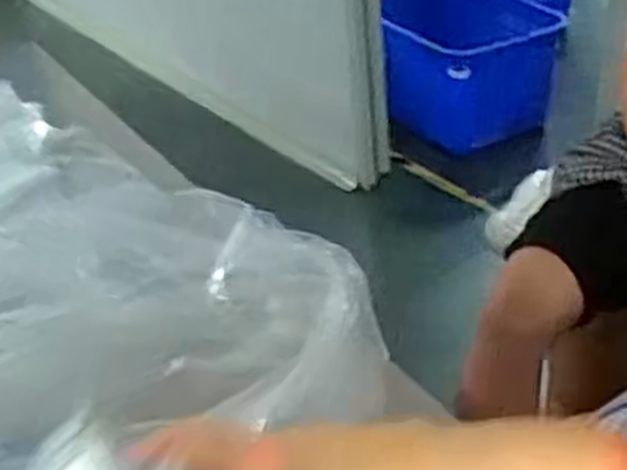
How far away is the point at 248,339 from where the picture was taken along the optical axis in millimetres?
1109

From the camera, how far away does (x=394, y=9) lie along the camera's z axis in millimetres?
2867

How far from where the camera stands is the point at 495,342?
1.36 m

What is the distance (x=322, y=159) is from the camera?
9.570ft

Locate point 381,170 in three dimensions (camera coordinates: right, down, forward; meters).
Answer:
(0.219, -0.204, 2.892)

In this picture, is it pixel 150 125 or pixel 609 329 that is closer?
pixel 609 329

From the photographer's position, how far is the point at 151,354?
1127mm

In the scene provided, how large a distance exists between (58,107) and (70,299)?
0.56 meters

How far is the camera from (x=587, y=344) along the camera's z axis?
4.523ft

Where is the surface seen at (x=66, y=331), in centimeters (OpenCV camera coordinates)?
(-27.3, 11.3, 110.8)

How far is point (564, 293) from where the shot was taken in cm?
134.1

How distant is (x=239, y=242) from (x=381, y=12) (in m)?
1.92

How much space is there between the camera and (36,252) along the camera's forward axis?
1115 millimetres

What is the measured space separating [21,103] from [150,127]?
1285 mm

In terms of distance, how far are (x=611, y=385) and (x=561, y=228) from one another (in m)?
0.28

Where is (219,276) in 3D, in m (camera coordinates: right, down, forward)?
(-0.100, 0.047, 1.054)

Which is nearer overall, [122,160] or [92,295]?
[92,295]

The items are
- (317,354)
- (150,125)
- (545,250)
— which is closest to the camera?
(317,354)

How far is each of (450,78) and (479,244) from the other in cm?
66.4

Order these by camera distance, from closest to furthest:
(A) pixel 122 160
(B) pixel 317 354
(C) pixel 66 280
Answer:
(B) pixel 317 354 < (C) pixel 66 280 < (A) pixel 122 160

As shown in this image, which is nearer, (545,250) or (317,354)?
(317,354)

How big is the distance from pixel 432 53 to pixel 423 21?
100 mm

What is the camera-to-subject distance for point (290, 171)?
2863 mm
